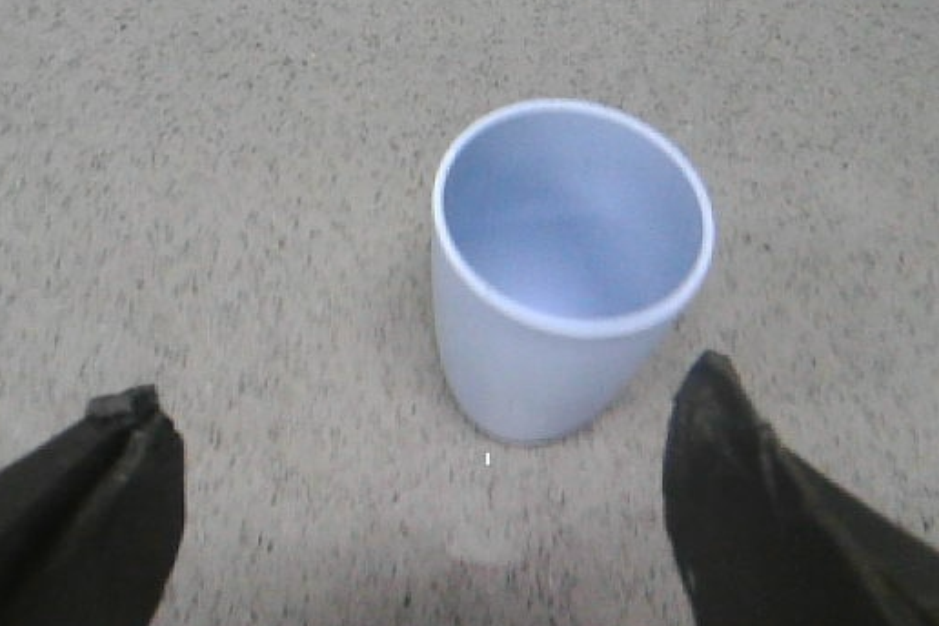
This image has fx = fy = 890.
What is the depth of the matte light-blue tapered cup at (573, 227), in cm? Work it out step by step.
Real size ≈ 10.7 cm
Endpoints: (573, 100), (573, 430)
Size in the image = 430 - 100 = 330 px
Distance = focal length × real size / size in the image = 890 × 10.7 / 330 = 28.9 cm
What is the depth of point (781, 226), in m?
0.39
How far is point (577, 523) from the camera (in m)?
0.30
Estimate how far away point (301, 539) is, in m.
0.30
